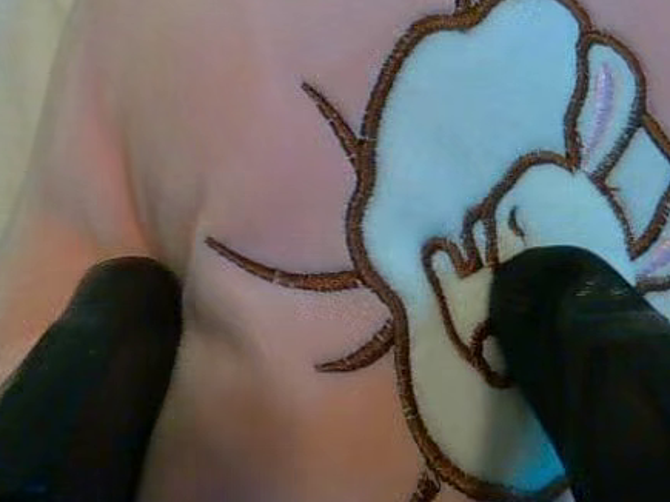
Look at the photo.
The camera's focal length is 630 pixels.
From the camera, how far is the rabbit at pixel (524, 200)?
A) 0.10 m
B) 0.22 m
Answer: A) 0.10 m
How far is the surface at (170, 311) from me, looking through this camera?
A) 0.09 m
B) 0.15 m
Answer: A) 0.09 m
How much distance separates the camera from the surface at (197, 46)?
A) 0.05 m
B) 0.03 m
C) 0.07 m
D) 0.09 m
Answer: D) 0.09 m
Roughly how far is the rabbit at pixel (524, 200) from the surface at (197, 46) in the actual scene?
A) 0.02 m
B) 0.03 m
C) 0.06 m
D) 0.01 m
Answer: C) 0.06 m
What's the depth to the surface at (566, 411)?
A) 0.13 m
B) 0.08 m
Answer: B) 0.08 m
How far does the camera sit from the surface at (288, 153)?
A) 0.96 m
B) 0.44 m
C) 0.09 m
D) 0.20 m
Answer: C) 0.09 m
